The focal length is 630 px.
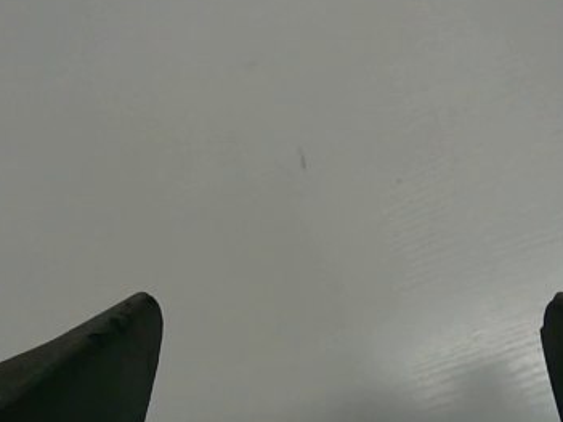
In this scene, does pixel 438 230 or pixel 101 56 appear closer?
pixel 438 230

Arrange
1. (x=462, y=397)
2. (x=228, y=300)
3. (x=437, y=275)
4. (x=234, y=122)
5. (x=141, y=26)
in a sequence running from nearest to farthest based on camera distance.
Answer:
1. (x=462, y=397)
2. (x=437, y=275)
3. (x=228, y=300)
4. (x=234, y=122)
5. (x=141, y=26)

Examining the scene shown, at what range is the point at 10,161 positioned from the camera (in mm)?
427

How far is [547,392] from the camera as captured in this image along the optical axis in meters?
0.295

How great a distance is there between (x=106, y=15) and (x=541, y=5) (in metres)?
0.281

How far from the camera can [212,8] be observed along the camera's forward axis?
1.363 feet

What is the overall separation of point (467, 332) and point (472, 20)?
0.598 ft

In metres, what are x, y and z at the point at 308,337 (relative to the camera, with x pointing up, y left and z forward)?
(-0.067, -0.015, 0.337)

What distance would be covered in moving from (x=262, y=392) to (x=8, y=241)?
189 mm

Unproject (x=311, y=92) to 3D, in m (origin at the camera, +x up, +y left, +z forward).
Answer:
(0.071, -0.019, 0.378)

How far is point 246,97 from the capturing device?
0.390 metres

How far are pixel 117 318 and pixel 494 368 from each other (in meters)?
0.231

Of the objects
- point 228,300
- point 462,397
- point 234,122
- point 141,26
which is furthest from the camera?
point 141,26

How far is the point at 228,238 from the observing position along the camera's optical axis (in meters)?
0.367

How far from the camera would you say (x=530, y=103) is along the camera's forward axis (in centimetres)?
33.7

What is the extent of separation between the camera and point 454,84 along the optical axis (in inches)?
13.90

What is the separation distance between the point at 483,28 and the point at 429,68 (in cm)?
4.0

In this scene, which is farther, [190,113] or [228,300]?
[190,113]

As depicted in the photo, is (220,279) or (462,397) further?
(220,279)

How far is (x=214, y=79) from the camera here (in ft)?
1.312

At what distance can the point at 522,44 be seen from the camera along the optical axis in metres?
0.348

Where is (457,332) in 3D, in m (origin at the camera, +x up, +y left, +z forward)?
(-0.063, -0.090, 0.315)
